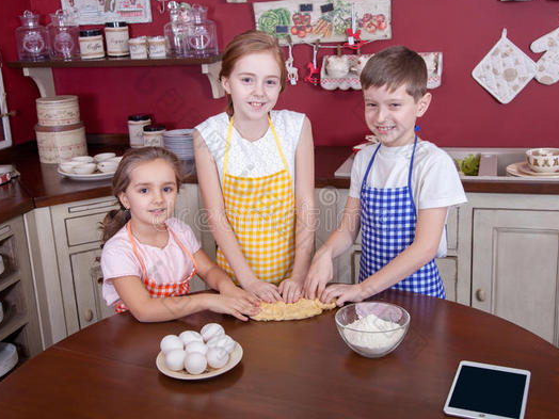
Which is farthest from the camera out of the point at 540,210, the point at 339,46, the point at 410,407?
the point at 339,46

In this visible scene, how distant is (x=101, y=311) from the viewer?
2549 mm

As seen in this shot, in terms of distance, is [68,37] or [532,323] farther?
[68,37]

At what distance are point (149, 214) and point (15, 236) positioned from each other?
2.84ft

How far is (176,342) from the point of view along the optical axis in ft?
3.95

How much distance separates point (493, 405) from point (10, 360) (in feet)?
5.73

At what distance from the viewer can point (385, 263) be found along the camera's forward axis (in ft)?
5.71

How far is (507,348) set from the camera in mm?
1228

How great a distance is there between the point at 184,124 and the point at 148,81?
263 millimetres

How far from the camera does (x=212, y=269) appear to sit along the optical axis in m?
1.67

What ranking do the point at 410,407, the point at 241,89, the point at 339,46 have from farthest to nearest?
1. the point at 339,46
2. the point at 241,89
3. the point at 410,407

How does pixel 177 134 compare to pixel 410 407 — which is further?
pixel 177 134

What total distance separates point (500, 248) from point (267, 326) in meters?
1.26

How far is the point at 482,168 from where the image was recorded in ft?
8.01

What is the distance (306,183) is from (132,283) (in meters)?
0.61

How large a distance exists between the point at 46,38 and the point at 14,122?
418 millimetres

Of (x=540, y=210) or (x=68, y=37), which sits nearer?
(x=540, y=210)

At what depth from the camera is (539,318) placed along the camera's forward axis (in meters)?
2.34

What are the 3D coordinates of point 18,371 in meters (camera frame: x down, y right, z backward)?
(0.31, -0.50, -1.23)

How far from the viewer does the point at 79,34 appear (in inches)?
112

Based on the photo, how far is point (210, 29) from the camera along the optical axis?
279 cm

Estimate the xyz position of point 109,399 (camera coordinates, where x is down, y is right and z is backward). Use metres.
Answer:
(0.33, -0.29, -1.11)

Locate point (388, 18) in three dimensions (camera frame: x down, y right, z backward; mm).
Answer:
(-790, 452, -2647)
